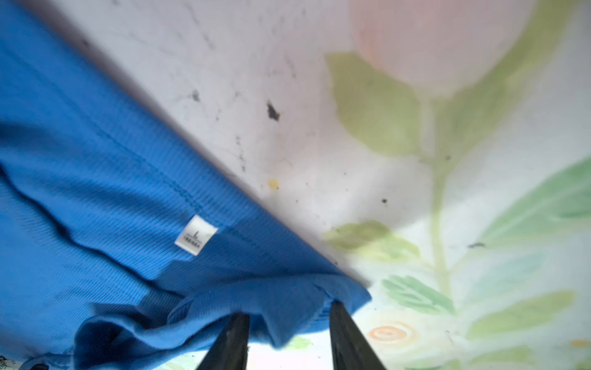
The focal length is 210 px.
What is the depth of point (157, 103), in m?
0.07
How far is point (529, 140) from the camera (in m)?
0.06
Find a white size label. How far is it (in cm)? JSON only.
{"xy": [195, 235], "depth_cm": 10.0}
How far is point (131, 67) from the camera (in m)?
0.07
